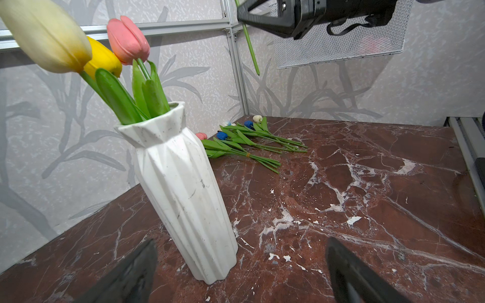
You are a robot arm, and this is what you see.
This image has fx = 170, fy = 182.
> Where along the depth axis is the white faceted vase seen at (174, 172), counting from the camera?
6.9 inches
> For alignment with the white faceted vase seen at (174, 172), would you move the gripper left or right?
Left
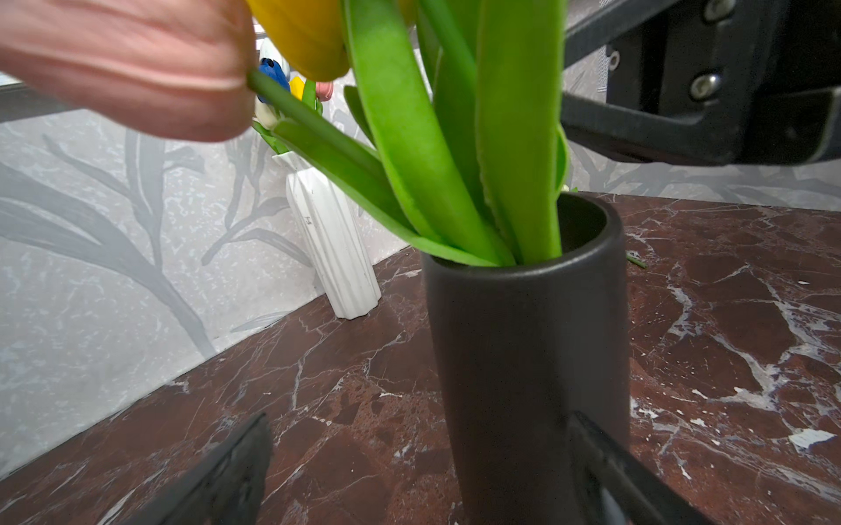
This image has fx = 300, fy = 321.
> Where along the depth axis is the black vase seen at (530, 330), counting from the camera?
3.4 inches
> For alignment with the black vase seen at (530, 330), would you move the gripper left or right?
Right
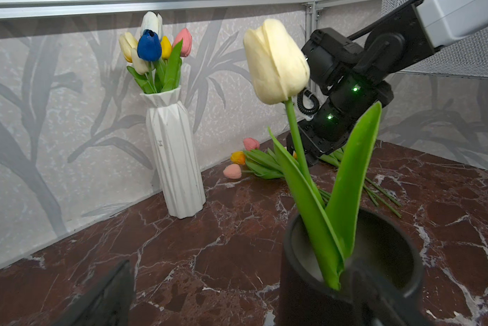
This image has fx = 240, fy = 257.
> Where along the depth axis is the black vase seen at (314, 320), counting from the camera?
4.8 inches
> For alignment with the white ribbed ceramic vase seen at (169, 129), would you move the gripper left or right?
Left
